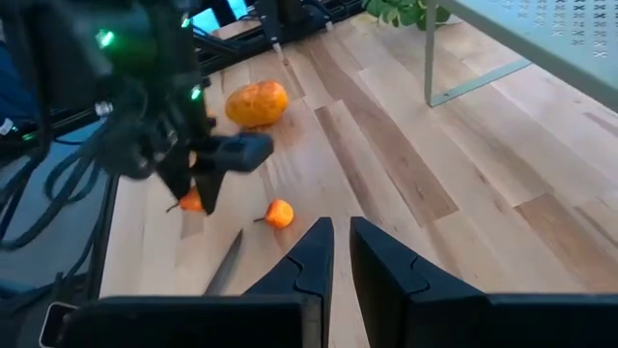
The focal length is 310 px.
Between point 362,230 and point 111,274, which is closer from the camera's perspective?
point 362,230

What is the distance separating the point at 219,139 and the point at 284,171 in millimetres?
129

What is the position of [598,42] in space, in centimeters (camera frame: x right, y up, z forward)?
(17.7, 8.3, 19.4)

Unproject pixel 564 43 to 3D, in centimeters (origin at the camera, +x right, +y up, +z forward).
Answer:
(16.2, 8.6, 20.1)

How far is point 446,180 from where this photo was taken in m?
0.336

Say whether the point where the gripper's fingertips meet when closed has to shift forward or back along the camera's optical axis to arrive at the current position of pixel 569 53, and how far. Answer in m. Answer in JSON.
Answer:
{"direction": "forward", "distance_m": 0.085}

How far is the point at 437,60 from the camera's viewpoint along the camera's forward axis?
0.461 metres

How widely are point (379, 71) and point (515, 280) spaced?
0.340m

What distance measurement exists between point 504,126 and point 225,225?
348 millimetres

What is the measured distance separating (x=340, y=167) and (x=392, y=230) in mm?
105

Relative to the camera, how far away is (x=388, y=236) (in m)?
0.087

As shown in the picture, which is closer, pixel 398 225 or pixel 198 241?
pixel 398 225

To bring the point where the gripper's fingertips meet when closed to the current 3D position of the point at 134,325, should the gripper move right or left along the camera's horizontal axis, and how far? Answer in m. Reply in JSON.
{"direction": "left", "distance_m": 0.031}

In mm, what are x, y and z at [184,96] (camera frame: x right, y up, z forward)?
(-117, 70, 278)

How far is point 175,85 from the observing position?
267 mm

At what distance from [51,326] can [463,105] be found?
50.6 centimetres

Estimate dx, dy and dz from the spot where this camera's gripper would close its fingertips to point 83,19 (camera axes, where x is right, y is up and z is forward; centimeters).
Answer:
(-15.0, 11.1, 7.5)

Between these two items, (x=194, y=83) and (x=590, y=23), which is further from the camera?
(x=194, y=83)

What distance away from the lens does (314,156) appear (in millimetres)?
406

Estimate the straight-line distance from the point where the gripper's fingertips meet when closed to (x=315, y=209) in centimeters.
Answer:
24.8

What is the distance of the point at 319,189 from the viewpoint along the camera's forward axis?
0.371 m

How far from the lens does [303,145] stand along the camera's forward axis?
423 millimetres

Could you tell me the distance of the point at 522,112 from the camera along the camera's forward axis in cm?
36.5

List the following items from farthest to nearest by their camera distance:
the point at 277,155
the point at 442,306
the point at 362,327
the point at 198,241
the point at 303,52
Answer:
the point at 303,52 > the point at 277,155 > the point at 198,241 > the point at 362,327 > the point at 442,306

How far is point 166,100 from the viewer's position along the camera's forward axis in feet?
0.861

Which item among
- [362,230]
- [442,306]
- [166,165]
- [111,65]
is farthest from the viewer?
[166,165]

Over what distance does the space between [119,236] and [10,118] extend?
449 mm
